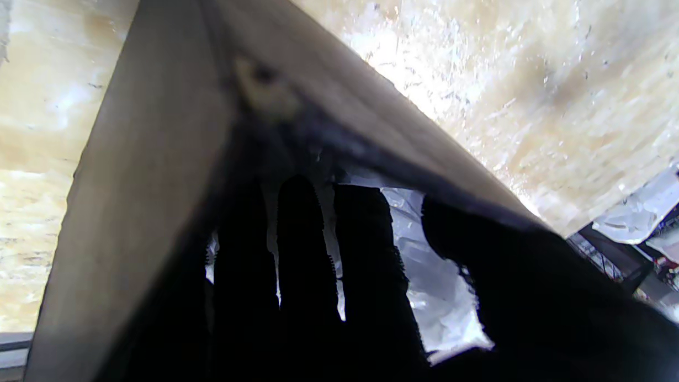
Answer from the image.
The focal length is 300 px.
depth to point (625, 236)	74.3cm.
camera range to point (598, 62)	28.2cm.
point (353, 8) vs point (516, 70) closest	Point (353, 8).
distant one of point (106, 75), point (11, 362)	Point (11, 362).
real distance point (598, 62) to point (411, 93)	19.7cm.
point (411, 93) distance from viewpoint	22.7cm.
